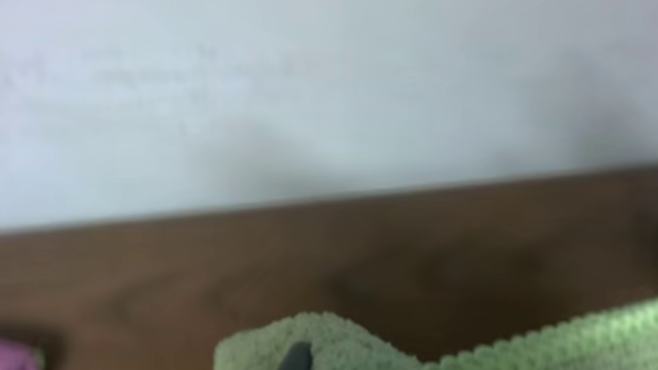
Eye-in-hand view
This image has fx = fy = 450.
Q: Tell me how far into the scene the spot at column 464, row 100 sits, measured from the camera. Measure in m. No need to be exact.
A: 0.45 m.
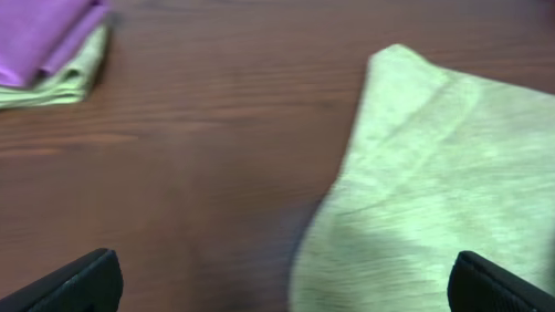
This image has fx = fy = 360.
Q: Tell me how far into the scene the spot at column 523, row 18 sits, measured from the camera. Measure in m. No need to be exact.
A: 0.44 m.
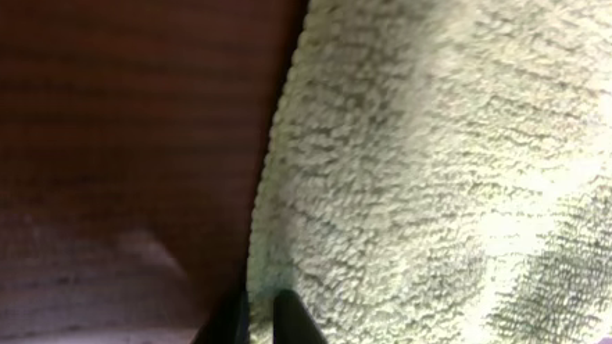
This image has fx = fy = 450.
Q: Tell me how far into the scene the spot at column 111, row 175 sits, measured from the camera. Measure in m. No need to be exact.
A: 0.07 m.
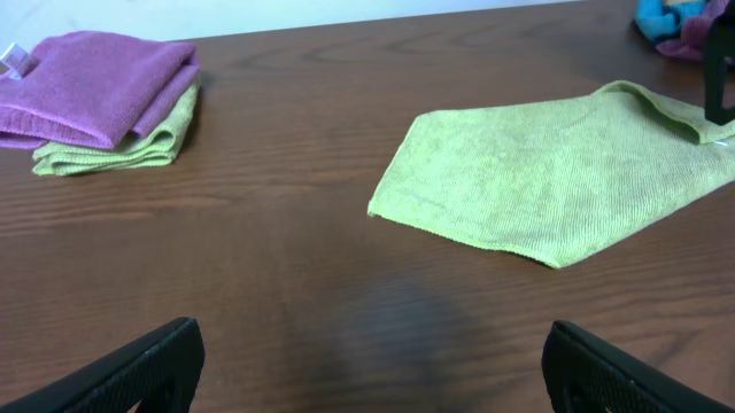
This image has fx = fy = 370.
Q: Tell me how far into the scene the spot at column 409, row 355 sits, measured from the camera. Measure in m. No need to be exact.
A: 0.22 m.
